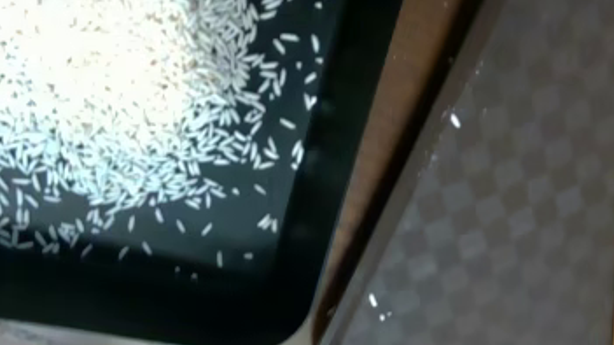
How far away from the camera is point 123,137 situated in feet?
0.714

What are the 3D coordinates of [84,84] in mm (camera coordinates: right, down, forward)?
(-81, -32, 211)

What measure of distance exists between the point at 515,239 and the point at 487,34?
9.3cm

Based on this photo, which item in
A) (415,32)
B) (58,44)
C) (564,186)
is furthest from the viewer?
(564,186)

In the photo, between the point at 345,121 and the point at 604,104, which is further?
the point at 604,104

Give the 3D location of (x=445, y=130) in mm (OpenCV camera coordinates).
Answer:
(58, -17, 241)

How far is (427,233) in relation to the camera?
0.250 m

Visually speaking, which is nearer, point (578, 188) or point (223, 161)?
point (223, 161)

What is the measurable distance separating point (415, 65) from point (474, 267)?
95mm

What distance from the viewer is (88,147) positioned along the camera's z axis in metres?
0.216

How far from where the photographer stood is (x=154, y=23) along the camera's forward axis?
0.692 ft

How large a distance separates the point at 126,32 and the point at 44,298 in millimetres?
101

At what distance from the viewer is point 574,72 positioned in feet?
0.808

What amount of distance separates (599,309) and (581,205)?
5.7cm

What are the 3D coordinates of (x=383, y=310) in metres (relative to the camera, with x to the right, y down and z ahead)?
(0.035, 0.063, 0.254)

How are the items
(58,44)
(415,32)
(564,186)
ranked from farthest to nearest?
(564,186), (415,32), (58,44)

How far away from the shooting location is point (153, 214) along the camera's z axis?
0.226m

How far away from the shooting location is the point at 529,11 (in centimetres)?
23.7

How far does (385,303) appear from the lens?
254 millimetres

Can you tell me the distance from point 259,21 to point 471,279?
147 mm

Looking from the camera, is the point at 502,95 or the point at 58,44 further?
the point at 502,95

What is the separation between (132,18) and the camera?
20.9cm

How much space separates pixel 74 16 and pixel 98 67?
0.019 m
